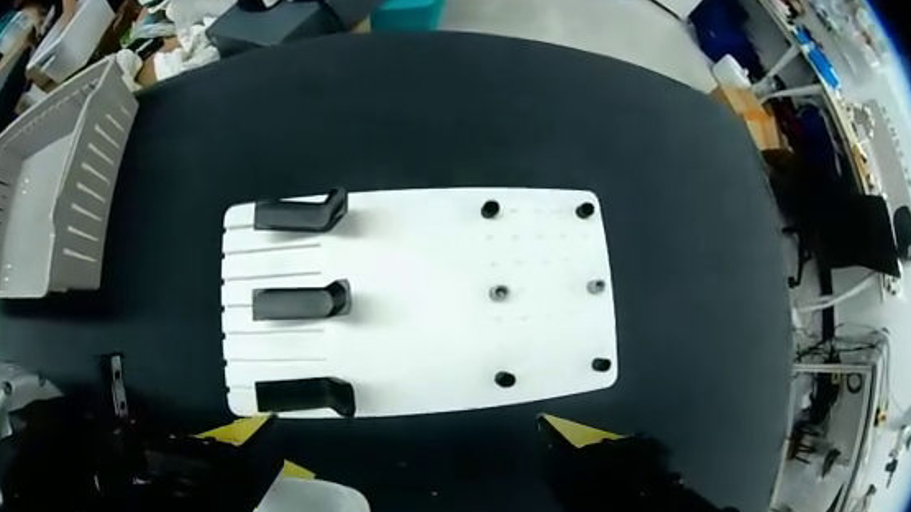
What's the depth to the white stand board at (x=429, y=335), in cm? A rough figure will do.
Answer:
23 centimeters
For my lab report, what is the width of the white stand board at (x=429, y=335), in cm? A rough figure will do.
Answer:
16 centimeters
